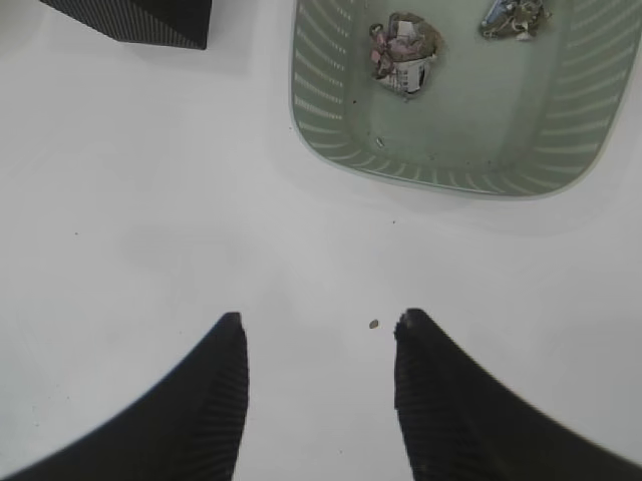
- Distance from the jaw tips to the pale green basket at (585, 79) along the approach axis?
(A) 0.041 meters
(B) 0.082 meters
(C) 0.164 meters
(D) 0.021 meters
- (C) 0.164 meters
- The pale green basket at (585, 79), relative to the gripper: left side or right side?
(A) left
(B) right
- (B) right
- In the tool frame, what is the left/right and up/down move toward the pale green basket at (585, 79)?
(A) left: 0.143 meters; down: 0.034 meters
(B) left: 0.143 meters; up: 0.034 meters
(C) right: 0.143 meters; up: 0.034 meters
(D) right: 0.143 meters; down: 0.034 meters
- (C) right: 0.143 meters; up: 0.034 meters
